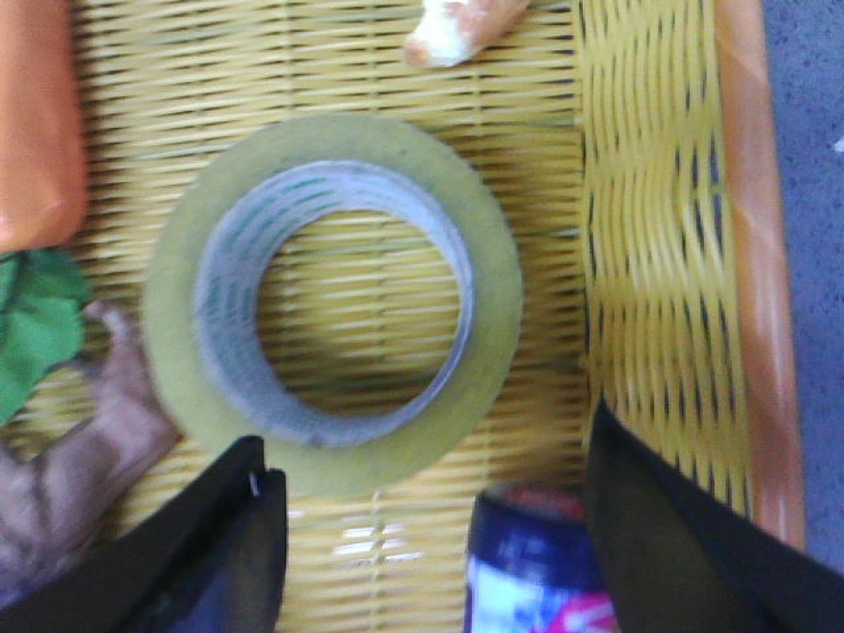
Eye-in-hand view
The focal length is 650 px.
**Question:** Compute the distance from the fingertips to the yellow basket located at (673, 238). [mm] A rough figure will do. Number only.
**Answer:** 117

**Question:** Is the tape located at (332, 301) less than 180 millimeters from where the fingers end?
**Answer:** Yes

